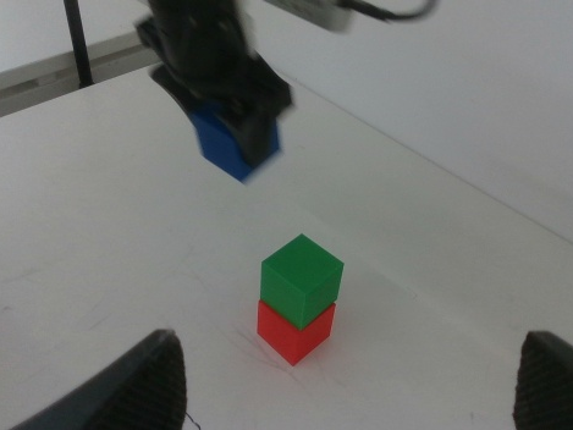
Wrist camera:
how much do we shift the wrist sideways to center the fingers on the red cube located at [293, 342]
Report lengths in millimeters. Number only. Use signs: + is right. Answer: -36
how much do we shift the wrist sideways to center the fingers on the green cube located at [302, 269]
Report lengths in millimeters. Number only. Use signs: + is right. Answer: -27
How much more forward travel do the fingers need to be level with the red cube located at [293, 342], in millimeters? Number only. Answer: 326
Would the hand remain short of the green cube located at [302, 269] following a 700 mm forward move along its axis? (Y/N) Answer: N.
